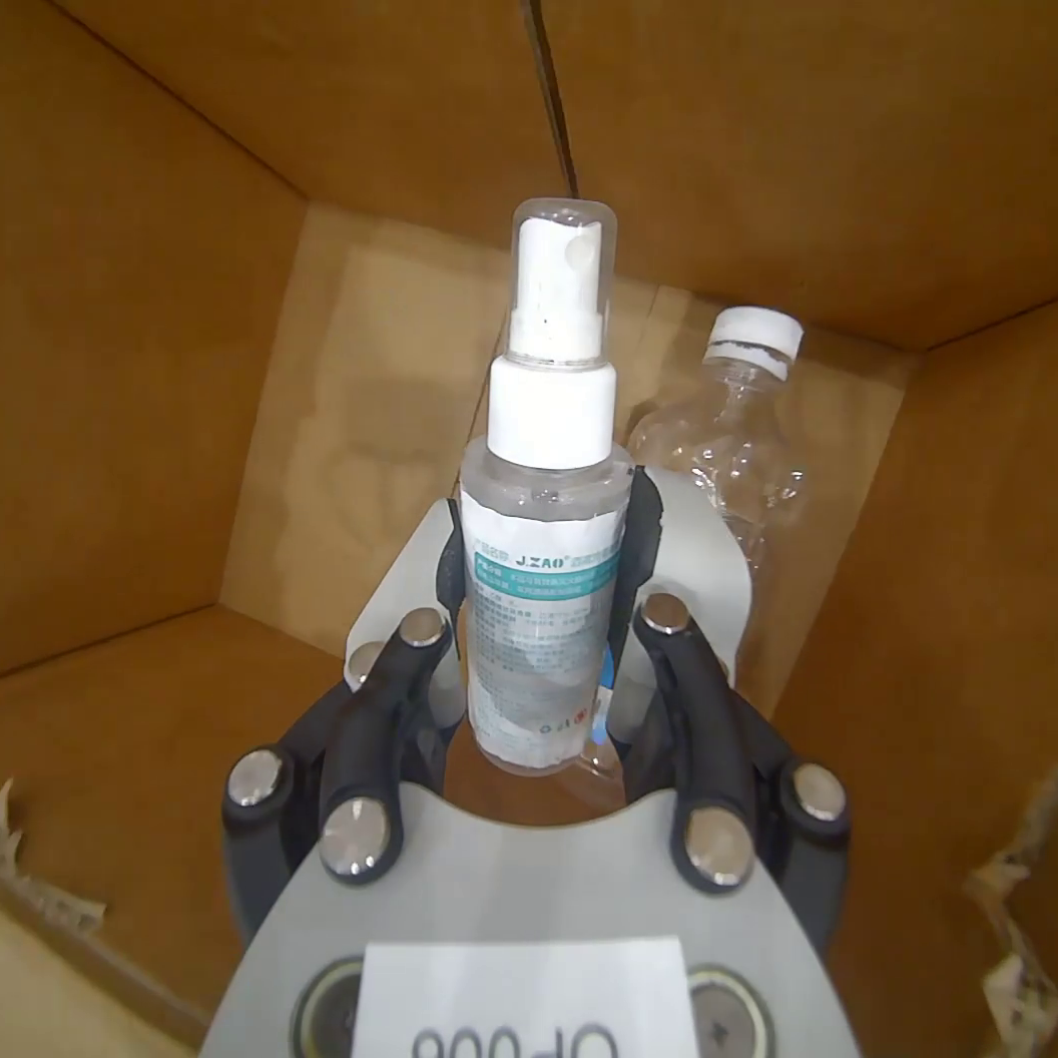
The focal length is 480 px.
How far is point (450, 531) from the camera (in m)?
0.106
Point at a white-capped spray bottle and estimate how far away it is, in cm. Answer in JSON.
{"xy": [546, 483], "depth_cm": 9.1}
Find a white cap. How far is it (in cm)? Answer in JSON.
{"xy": [754, 336], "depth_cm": 15.4}
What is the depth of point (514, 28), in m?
0.094
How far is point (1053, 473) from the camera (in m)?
0.102
